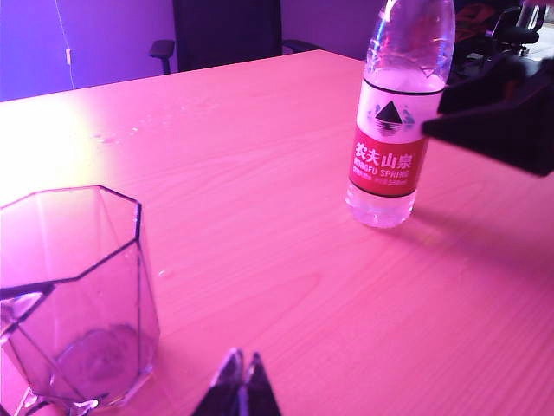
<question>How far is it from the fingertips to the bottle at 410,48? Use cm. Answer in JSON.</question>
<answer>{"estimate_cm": 24.7}</answer>
